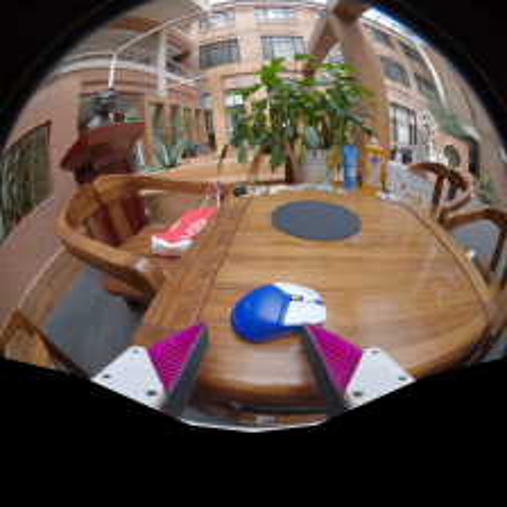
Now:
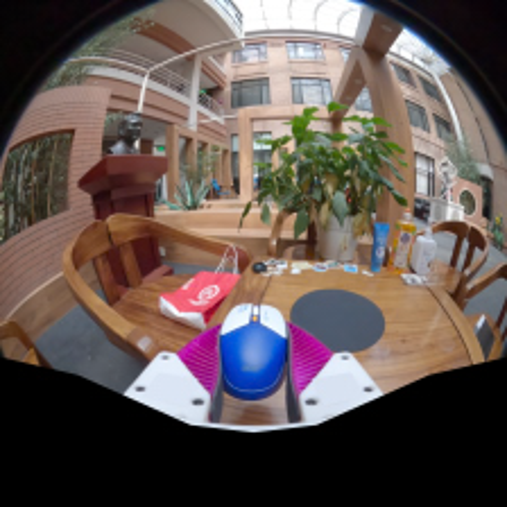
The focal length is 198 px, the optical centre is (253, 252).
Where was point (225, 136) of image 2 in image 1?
[196, 97]
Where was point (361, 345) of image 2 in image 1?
[339, 235]
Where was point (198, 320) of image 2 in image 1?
[188, 244]
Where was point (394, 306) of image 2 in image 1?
[369, 213]
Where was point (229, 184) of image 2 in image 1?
[205, 141]
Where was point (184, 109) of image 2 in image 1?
[152, 78]
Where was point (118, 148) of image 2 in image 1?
[95, 122]
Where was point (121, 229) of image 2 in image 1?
[107, 189]
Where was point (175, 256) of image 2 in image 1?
[160, 214]
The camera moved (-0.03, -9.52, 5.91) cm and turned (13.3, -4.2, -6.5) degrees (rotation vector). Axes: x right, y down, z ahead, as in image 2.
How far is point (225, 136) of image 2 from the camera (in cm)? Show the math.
Same point in image 1: (196, 97)
Lens distortion: too large to triangulate
Estimated depth ~ 712.0 cm
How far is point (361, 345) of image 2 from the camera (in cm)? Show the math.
Same point in image 1: (339, 235)
Lens distortion: too large to triangulate
Estimated depth ~ 28.8 cm
